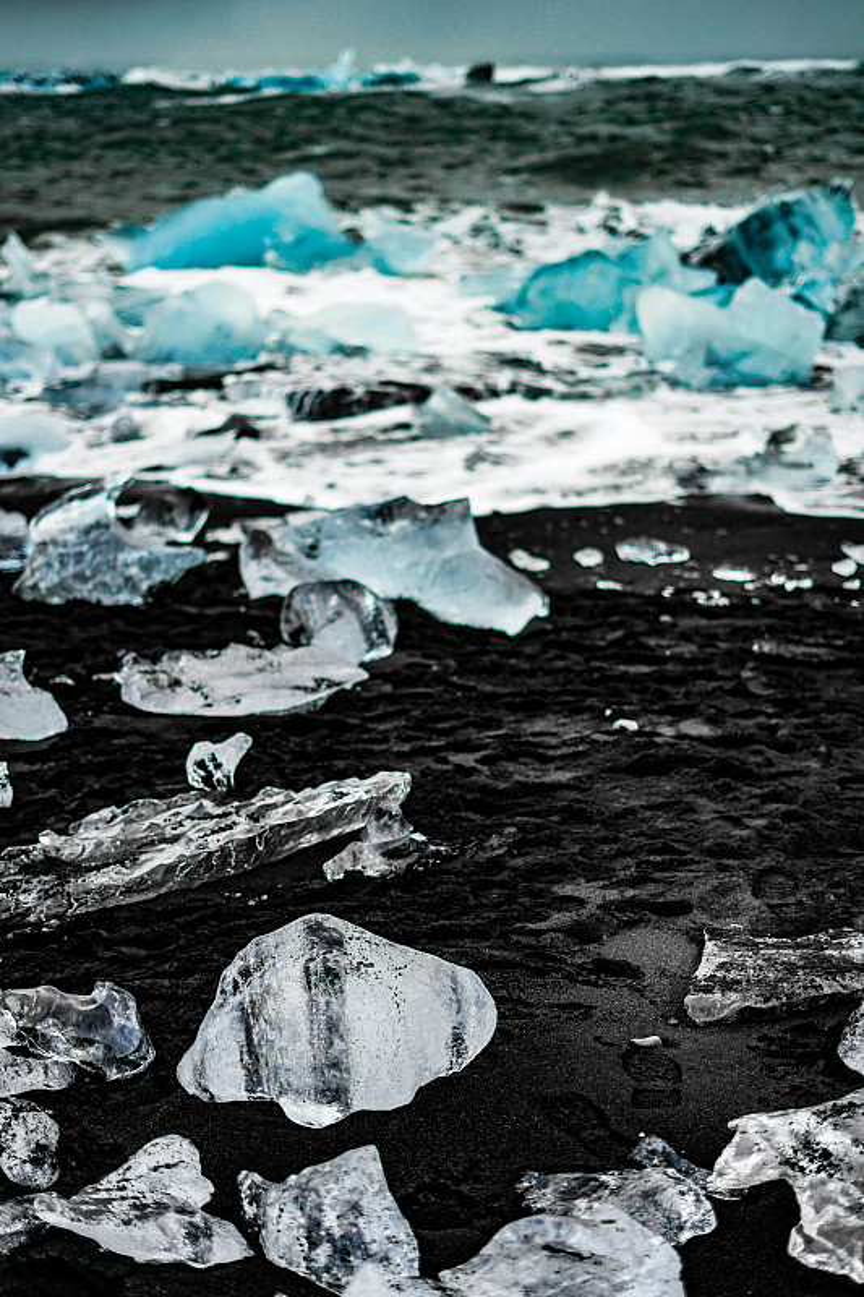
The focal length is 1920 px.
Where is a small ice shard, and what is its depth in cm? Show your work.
Pixel: (336, 1022)
Opposite edges: (196, 1038), (491, 1005)
Apparent size = sqrt((491 - 196)^2 + (1038 - 1005)^2) = 297 px
Actual size: about 53.8 cm
Depth = focal length * actual size / apparent size = 1920 * 53.8 / 297 = 347.8 cm
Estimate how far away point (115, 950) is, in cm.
380.8
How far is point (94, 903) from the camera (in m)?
3.902
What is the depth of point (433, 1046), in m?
3.529
